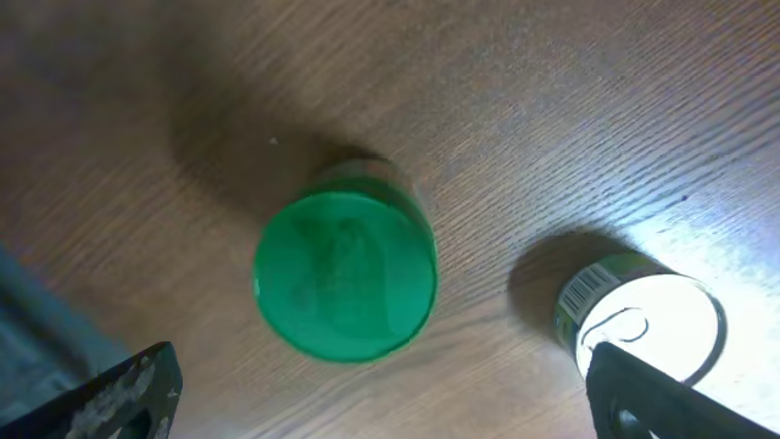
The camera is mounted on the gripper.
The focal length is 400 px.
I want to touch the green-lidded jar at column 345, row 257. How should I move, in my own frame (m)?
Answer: left by 0.014 m, up by 0.003 m and forward by 0.046 m
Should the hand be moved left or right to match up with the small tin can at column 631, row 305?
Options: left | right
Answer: right
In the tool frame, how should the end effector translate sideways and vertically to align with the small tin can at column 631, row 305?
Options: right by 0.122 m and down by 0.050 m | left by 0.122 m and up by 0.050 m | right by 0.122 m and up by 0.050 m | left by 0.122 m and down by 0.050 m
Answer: right by 0.122 m and down by 0.050 m
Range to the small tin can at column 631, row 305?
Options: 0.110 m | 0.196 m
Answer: 0.196 m
